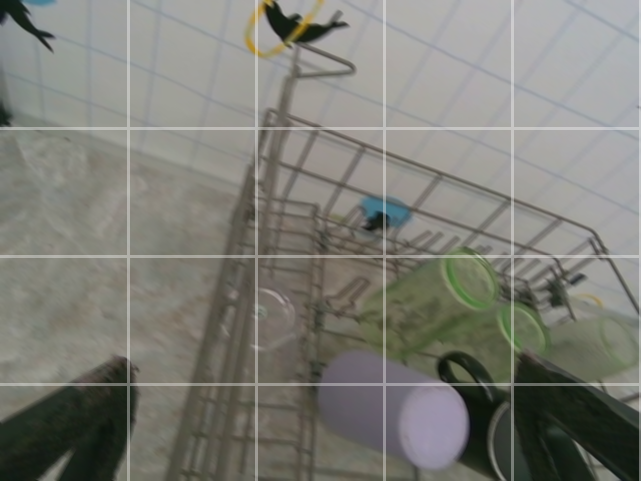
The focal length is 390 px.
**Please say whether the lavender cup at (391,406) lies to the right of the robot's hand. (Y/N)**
Y

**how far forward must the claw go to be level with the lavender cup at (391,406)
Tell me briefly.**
To be level with the lavender cup at (391,406), the gripper must still advance 12.9 cm.

